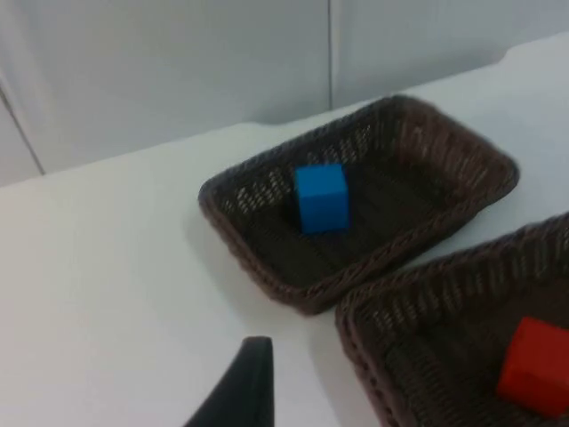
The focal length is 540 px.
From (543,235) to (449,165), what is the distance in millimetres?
145

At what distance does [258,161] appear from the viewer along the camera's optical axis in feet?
1.900

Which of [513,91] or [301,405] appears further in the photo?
[513,91]

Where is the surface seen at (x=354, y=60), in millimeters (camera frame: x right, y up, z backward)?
(91, 222, -742)

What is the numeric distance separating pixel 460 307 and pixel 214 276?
0.800 feet

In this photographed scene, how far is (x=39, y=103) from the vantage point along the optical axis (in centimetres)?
63.1

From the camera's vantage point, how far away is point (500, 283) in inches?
19.69

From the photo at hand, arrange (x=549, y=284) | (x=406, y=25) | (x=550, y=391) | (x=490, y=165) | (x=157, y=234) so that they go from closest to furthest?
(x=550, y=391) → (x=549, y=284) → (x=490, y=165) → (x=157, y=234) → (x=406, y=25)

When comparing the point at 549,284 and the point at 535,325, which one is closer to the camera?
the point at 535,325

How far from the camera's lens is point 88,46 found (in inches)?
23.89

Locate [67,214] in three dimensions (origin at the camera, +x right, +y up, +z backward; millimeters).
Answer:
(-259, 11, -645)

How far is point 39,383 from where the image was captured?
0.496 metres

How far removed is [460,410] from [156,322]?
287 millimetres

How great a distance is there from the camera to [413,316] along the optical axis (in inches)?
19.20

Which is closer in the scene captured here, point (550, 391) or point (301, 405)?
point (550, 391)

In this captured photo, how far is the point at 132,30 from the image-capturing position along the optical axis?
0.611 meters

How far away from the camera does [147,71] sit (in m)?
0.650

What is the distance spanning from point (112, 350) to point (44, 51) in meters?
0.329

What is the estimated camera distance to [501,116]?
0.711m

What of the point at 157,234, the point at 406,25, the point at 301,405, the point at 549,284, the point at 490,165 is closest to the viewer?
the point at 301,405

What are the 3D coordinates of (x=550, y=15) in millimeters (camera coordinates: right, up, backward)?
(388, 307, -810)

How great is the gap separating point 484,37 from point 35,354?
27.95 inches

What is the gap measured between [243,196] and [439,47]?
39.5cm
